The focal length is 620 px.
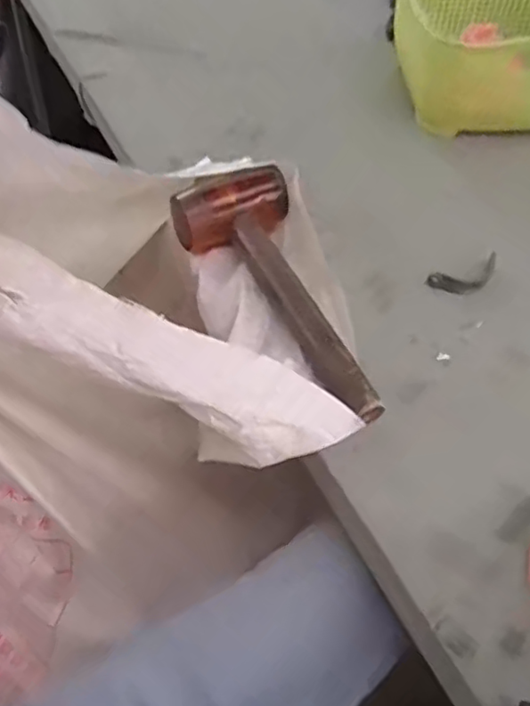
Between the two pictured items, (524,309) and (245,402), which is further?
(524,309)

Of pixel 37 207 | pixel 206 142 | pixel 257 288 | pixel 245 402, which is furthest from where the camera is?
pixel 206 142

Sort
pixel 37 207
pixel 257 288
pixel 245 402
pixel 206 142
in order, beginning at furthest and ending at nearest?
1. pixel 206 142
2. pixel 37 207
3. pixel 257 288
4. pixel 245 402

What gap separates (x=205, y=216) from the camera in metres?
0.581

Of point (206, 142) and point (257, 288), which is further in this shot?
point (206, 142)

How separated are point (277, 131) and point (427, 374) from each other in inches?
13.85

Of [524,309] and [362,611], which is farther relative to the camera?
[524,309]

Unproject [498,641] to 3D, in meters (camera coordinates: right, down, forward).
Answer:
(0.145, 0.183, 0.395)

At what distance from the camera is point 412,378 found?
20.72 inches

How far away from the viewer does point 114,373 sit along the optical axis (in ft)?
1.457

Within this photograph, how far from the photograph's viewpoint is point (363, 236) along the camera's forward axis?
2.028 feet

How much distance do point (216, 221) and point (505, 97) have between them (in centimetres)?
33.9

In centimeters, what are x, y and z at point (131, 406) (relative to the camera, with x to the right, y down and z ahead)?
(-13.9, 5.7, 63.2)

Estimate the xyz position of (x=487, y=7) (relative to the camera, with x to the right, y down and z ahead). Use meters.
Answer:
(0.258, -0.404, 0.859)

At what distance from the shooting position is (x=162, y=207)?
2.075 ft

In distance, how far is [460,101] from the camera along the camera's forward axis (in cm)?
72.8

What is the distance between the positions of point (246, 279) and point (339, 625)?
298 mm

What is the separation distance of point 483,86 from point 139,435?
1.628 ft

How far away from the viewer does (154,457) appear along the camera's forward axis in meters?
0.647

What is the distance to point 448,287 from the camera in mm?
594

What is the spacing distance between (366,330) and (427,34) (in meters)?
0.358

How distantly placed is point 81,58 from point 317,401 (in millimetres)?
620

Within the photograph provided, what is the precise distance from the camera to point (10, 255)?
18.76 inches
